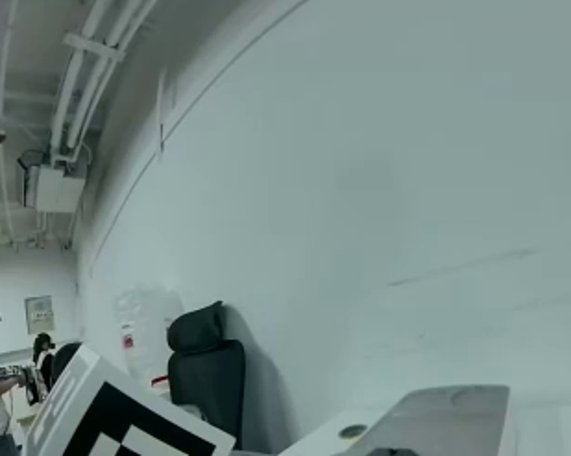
What's the range from the camera to pixel (x=296, y=312)?
Options: 45.0 cm | 80.6 cm
Answer:
80.6 cm
What distance is pixel (x=202, y=168) from the camera at?
Options: 92.2 cm | 65.5 cm | 182.7 cm | 129.8 cm
Answer:
129.8 cm
depth of pixel (x=182, y=331)
Options: 110.5 cm | 68.4 cm | 26.2 cm | 42.3 cm
Answer:
110.5 cm
Depth check: which is nearer the camera, pixel (x=557, y=423) or pixel (x=261, y=200)?
Options: pixel (x=557, y=423) | pixel (x=261, y=200)
Answer:
pixel (x=557, y=423)
Checking: how far is pixel (x=440, y=246) from my camera right now?
Options: 160.0 cm | 52.5 cm | 279.3 cm | 91.7 cm
Answer:
52.5 cm
How far would I have to move to get from pixel (x=403, y=414) to pixel (x=202, y=168) in a straight line?
Options: 121.9 cm | 252.5 cm | 175.5 cm
Answer:
121.9 cm
